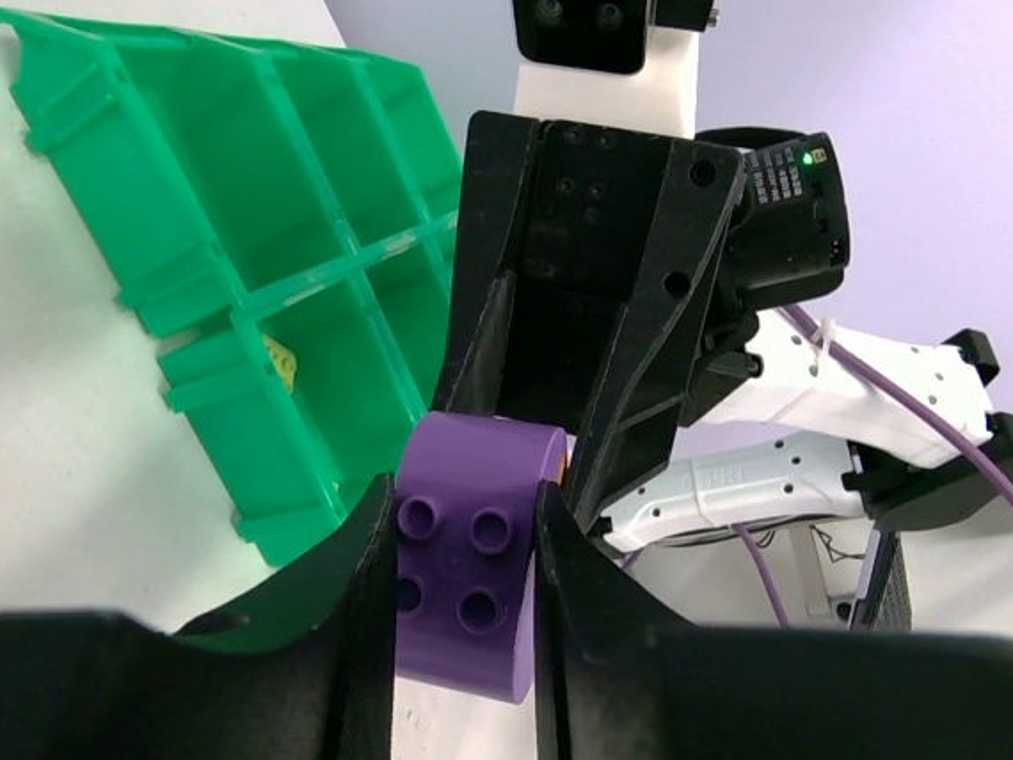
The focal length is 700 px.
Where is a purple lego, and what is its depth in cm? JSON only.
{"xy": [470, 478], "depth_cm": 14.0}
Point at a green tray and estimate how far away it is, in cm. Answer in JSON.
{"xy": [263, 189], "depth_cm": 44.2}
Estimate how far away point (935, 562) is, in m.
0.906
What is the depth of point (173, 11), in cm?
47.4
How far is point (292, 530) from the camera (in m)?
0.406
